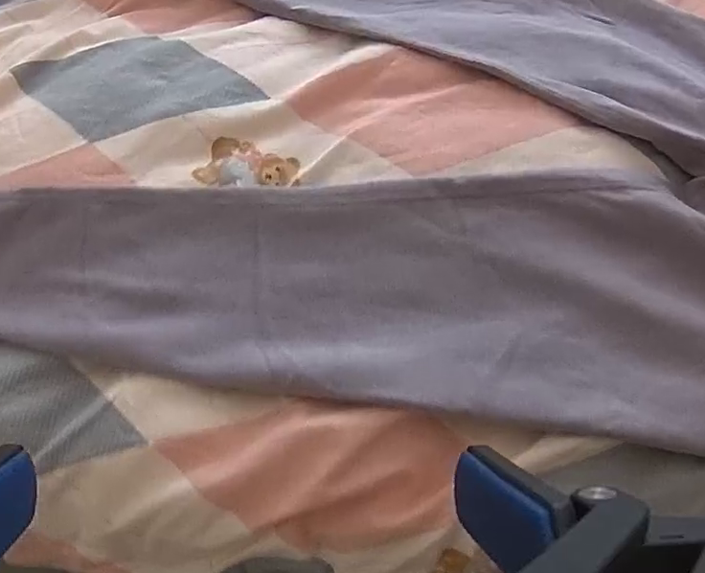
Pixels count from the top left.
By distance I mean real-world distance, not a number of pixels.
Pixel (520,204) and pixel (107,179) sit about 11.0 inches from each other.
Of pixel (697,271) and pixel (488,90), the one farther from the camera is pixel (488,90).
The distance from the camera to pixel (584,18) is 21.8 inches.
The distance from the camera to pixel (520,204) is 17.6 inches.
From the lens, pixel (482,295) is about 16.8 inches away.
